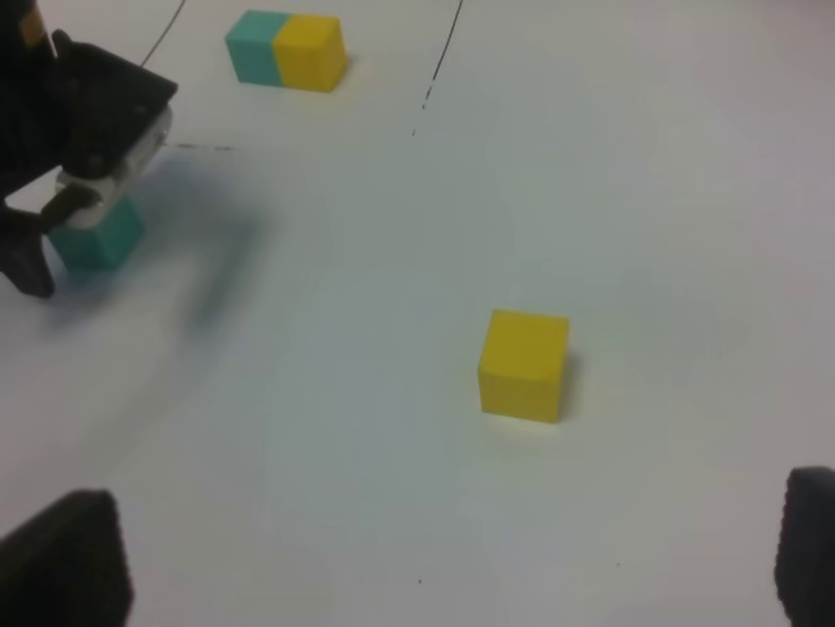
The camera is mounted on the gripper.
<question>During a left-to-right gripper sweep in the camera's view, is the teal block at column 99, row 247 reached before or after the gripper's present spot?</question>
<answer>before</answer>
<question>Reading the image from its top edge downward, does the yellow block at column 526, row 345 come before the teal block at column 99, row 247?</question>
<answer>no</answer>
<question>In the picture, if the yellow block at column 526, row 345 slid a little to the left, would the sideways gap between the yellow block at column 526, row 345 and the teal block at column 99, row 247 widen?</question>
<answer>no</answer>
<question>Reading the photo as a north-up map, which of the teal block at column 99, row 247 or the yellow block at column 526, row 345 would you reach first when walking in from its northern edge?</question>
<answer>the teal block</answer>
